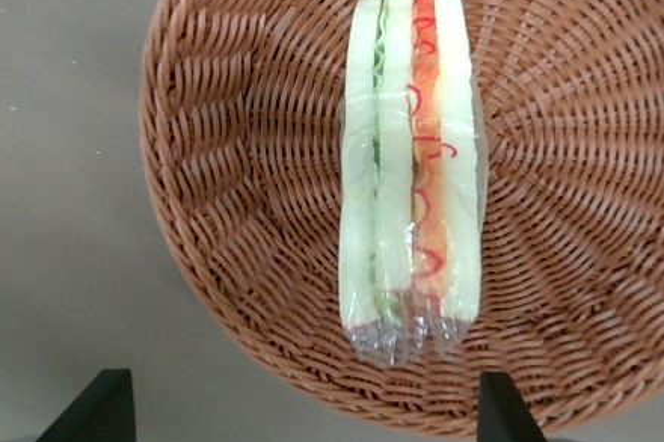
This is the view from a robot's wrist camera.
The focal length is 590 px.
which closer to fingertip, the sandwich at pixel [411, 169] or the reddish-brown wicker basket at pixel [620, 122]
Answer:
the sandwich
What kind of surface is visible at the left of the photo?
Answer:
It is a plain, smooth grey surface with a few tiny pale specks.
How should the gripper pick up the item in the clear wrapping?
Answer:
Grip it gently across its narrow sides so that it isn't squashed and the wrapping doesn't tear.
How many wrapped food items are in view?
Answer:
There is one wrapped food item in view.
